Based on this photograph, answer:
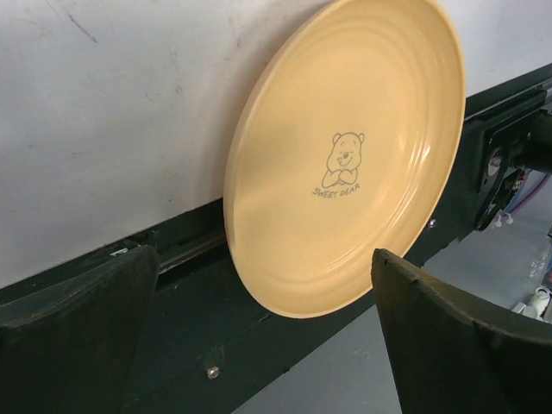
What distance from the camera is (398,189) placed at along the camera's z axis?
0.287 metres

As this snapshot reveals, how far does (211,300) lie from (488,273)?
1.571ft

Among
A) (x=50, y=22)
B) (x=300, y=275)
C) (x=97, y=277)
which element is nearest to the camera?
(x=97, y=277)

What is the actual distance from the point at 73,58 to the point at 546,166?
454 mm

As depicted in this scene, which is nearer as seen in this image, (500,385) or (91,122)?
(500,385)

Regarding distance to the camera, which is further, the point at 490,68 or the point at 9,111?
the point at 490,68

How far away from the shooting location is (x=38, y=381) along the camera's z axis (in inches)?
2.96

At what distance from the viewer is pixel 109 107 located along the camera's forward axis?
149mm

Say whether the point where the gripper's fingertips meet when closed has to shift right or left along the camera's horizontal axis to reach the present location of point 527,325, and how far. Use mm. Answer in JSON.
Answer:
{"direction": "right", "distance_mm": 55}

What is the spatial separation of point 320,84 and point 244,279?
0.115 meters

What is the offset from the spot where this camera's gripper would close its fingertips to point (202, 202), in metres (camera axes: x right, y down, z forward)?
(-0.033, -0.021, 0.044)

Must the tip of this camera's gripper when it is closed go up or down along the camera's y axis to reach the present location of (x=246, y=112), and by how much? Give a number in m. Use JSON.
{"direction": "up", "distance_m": 0.060}

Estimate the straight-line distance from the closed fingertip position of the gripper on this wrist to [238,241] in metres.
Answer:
0.049

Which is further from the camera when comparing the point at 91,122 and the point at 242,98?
the point at 242,98

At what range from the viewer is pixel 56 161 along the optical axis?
0.474ft

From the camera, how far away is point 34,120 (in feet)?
0.445

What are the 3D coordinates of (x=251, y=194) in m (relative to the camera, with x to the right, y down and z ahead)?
(-0.014, -0.007, 0.206)

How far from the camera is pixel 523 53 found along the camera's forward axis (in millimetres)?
356

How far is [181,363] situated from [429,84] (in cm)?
24.1

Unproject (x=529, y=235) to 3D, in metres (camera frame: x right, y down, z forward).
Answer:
(0.415, 0.046, 0.604)

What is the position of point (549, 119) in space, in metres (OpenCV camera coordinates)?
(0.295, -0.094, 0.398)

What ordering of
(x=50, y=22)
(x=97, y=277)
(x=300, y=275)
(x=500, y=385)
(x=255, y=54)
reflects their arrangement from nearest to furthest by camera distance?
(x=500, y=385) < (x=97, y=277) < (x=50, y=22) < (x=255, y=54) < (x=300, y=275)

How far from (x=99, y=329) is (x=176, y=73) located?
0.109 meters

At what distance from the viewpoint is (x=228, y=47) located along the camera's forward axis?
0.172m

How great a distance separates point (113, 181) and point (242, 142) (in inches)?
2.30

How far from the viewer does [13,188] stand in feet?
0.455

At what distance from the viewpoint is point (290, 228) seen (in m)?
0.236
